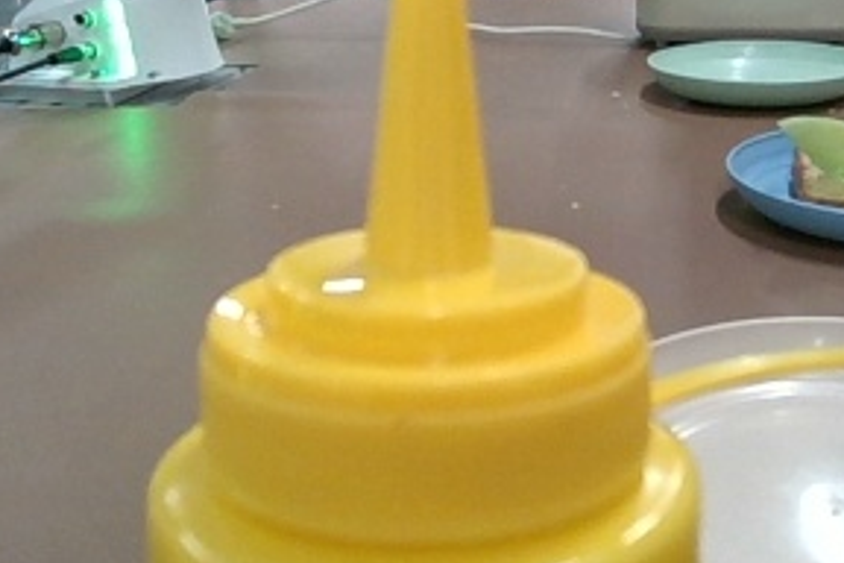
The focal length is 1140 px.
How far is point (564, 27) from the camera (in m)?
1.359
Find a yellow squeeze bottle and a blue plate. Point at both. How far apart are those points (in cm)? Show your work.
Yellow squeeze bottle: pixel (423, 529), depth: about 8.5 cm
Blue plate: pixel (760, 162), depth: about 71.8 cm
Difference across the image: about 14.9 cm
Depth difference = 71.8 - 8.5 = 63.3 cm
Distance = sqrt(difference across the image^2 + depth difference^2) = sqrt(14.9^2 + 63.3^2) = 65.0 cm
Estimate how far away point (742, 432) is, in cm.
42.0
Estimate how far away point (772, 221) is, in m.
0.677
